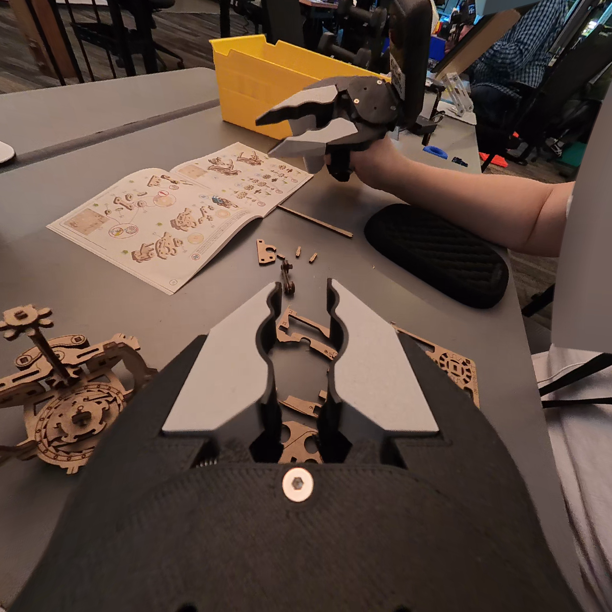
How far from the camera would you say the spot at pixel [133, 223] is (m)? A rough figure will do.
0.25 meters
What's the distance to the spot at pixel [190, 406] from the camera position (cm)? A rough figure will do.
7 centimeters
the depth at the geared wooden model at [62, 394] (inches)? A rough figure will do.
6 inches
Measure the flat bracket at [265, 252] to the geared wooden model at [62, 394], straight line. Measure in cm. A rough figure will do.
19 centimeters
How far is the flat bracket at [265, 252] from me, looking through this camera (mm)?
273 millimeters
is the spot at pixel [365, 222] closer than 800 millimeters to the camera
yes
